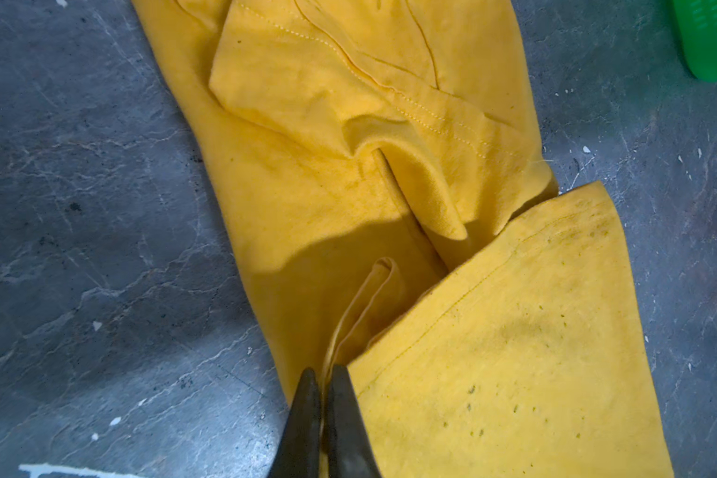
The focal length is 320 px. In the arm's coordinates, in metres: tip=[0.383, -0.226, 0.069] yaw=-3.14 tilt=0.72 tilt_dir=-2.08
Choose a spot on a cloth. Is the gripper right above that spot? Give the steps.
Cloth: pixel (340, 56)
Where the gripper would land: (290, 355)
Offset right in the image ≈ 0.021 m
Offset up in the image ≈ 0.125 m
Image right, in the arm's axes = (cos(yaw), sin(yaw)) = (cos(-3.14), sin(-3.14)) = (-1.000, -0.002)
Image up, in the arm's axes = (-sin(yaw), cos(yaw)) = (0.002, -1.000)
Move = offset right × image right + offset up × image up = 0.021 × (-1.000, -0.002) + 0.125 × (0.002, -1.000) = (-0.021, -0.125) m
New position = tip + move = (0.383, -0.226) + (-0.021, -0.125) = (0.362, -0.351) m
Length of the move = √((-0.021)² + (-0.125)²) = 0.127 m
Lined up (within 0.02 m)? 0.127 ≥ 0.02, so no
